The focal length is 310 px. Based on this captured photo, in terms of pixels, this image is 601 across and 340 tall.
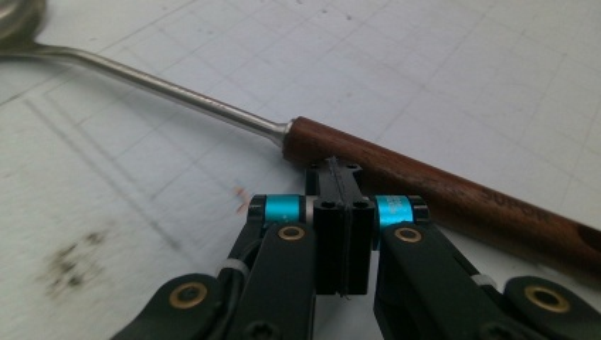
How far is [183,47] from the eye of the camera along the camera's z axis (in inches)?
5.74

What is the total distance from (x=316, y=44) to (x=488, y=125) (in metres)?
0.09

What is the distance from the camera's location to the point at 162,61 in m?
0.14

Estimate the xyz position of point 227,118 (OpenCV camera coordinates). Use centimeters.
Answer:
(-2.9, -2.1, 12.4)

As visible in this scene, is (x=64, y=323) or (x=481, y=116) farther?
(x=481, y=116)

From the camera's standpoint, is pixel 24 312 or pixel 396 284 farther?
pixel 24 312

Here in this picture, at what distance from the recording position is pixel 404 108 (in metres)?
0.14

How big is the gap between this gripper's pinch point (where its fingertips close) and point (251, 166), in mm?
30

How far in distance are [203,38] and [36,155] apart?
8.6 centimetres

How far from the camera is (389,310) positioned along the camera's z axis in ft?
0.23

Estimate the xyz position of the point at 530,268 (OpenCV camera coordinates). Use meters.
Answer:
(0.071, 0.030, 0.093)

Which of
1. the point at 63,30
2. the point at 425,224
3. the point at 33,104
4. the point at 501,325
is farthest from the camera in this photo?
the point at 63,30

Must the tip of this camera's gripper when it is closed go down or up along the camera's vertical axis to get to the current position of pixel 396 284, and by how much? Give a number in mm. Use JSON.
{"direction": "down", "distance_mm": 17}

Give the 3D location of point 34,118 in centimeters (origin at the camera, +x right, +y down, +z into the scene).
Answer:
(-10.5, -2.0, 12.0)

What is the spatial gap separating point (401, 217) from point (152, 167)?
0.293ft

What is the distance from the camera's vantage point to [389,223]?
0.256 feet

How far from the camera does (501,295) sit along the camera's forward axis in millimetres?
56

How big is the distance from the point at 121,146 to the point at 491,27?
199 mm

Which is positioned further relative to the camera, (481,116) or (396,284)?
(481,116)

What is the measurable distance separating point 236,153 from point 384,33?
10.6 centimetres

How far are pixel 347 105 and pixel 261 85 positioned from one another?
4.0 centimetres

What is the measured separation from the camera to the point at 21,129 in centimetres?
11.7

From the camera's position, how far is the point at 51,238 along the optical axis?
0.10m

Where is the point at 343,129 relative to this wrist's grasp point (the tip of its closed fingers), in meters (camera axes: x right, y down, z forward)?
(0.008, -0.023, 0.017)

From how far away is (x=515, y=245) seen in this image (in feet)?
0.31

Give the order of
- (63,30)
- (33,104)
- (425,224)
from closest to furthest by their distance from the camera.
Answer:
(425,224) → (33,104) → (63,30)

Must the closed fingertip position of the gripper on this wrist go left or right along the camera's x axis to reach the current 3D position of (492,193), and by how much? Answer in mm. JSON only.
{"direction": "right", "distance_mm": 51}
